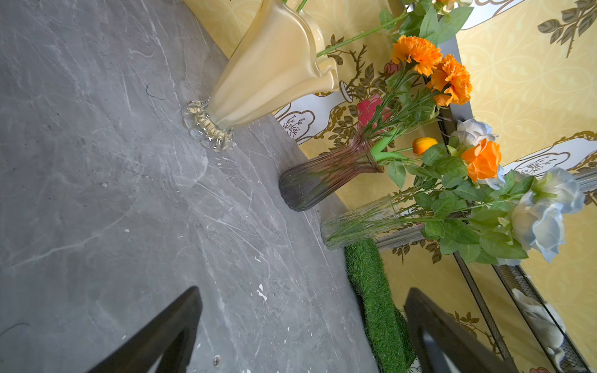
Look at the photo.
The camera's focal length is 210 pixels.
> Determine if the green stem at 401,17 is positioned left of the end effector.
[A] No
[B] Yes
[A]
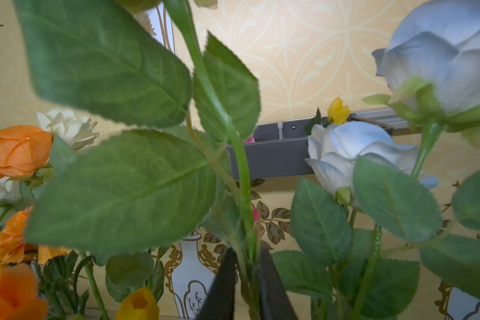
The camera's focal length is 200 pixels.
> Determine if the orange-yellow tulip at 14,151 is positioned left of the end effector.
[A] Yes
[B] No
[A]
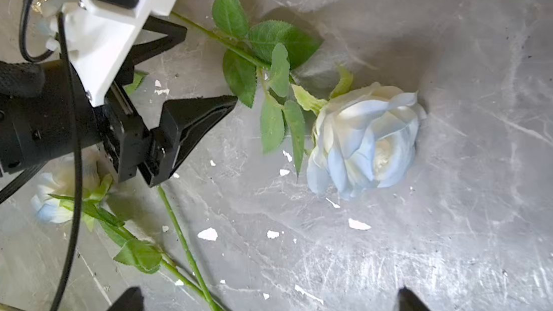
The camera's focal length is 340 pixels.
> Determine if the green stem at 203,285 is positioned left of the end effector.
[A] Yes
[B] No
[A]
